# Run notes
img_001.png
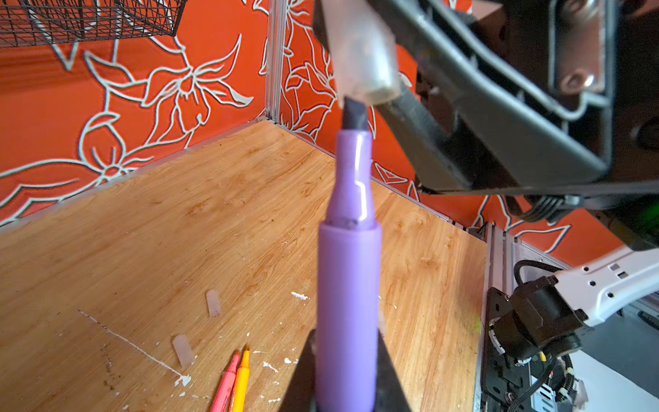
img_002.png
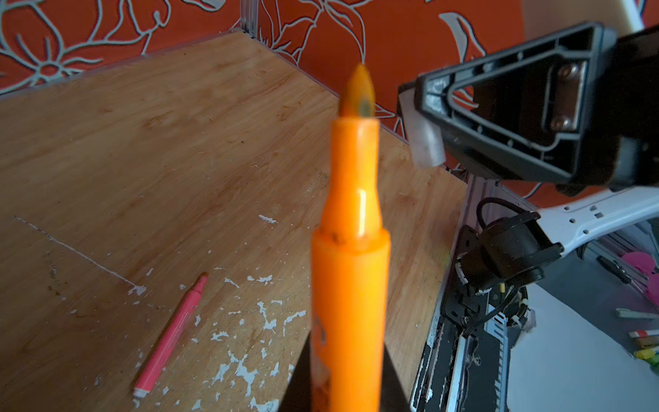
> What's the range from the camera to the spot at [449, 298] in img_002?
~41.1cm.
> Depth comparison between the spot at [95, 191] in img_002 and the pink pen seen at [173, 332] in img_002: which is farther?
The spot at [95, 191] in img_002.
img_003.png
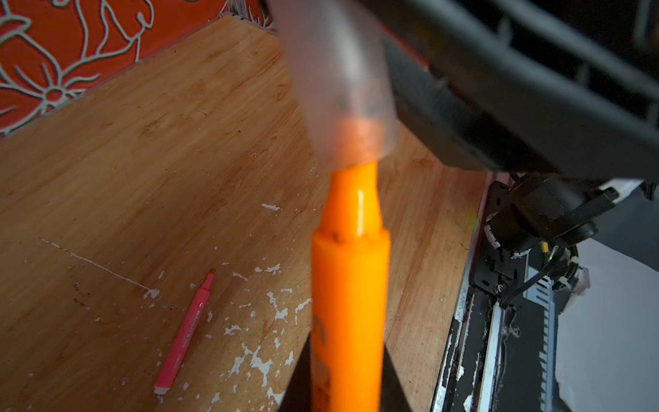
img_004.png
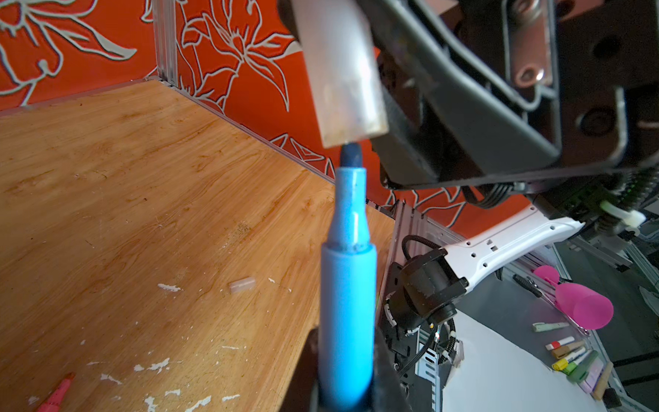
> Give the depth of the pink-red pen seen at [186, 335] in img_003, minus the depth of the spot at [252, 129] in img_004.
-44.6cm.
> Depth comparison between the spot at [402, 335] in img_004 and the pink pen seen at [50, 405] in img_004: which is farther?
The spot at [402, 335] in img_004.
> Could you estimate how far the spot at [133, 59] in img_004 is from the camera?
~62.4cm.
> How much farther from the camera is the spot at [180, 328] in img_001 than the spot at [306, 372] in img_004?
28.9cm.
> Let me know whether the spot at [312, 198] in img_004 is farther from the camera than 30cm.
Yes.
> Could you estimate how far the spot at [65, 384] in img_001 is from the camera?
~30.1cm.
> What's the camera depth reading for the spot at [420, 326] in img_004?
~44.8cm.
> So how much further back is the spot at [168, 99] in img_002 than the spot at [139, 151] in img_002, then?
~7.5cm.
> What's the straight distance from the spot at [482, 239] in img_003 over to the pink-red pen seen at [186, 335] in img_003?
~41.7cm.
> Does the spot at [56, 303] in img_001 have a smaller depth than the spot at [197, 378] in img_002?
No.
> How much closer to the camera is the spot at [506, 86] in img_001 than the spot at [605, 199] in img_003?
18.4cm.
